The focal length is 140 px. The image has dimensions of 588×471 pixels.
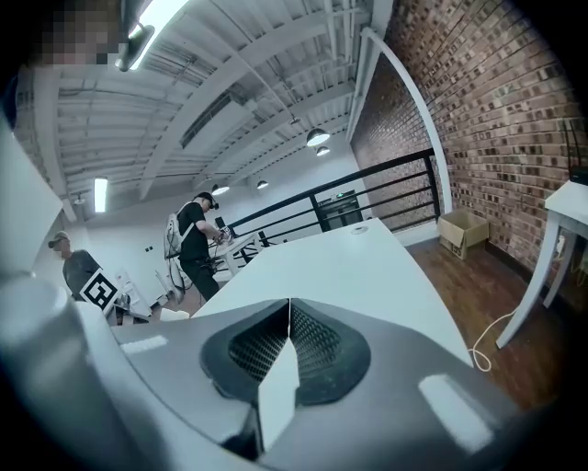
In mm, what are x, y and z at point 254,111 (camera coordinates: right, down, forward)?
(-773, -2298, 2173)

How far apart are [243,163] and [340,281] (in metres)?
5.239

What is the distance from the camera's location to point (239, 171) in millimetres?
4826

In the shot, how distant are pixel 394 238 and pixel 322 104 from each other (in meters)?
3.152

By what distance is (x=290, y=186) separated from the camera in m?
5.505

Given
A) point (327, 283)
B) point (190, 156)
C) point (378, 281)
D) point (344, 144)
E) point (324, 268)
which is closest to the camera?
point (378, 281)

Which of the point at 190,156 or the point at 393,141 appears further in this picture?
the point at 190,156

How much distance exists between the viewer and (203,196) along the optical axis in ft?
4.428

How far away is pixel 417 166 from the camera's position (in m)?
1.443

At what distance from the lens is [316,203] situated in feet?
5.110

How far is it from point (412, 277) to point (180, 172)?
4.568 m

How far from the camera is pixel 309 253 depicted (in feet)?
1.631

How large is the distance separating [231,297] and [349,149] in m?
5.909

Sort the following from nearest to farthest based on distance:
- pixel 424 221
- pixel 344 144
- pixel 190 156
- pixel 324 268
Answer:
1. pixel 324 268
2. pixel 424 221
3. pixel 190 156
4. pixel 344 144

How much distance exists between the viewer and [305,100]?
2.241 metres

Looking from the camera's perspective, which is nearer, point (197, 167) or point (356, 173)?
point (356, 173)

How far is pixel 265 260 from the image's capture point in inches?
23.44

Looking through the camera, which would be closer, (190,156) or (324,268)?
(324,268)

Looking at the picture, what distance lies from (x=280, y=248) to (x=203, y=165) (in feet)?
13.525

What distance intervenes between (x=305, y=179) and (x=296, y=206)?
43.99 inches

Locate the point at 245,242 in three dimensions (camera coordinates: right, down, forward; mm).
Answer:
(-535, 135, 1501)

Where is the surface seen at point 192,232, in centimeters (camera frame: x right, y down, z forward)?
(-91.2, 1.8, 109.6)

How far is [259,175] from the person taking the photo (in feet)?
18.372
